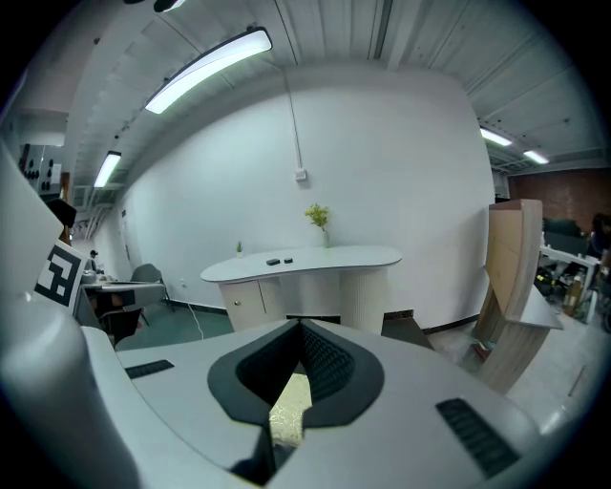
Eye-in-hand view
Relative to the camera, the table at pixel (306, 261) sits at a depth of 774 millimeters.
The Euclidean distance from the table at pixel (306, 261) to the point at (211, 194) measures 1175 millimeters.
The camera sees the point at (241, 153) at a depth of 1084 millimeters.
Measured in 3D, the distance from the point at (241, 153) to the point at (428, 286) is 2010 millimeters.
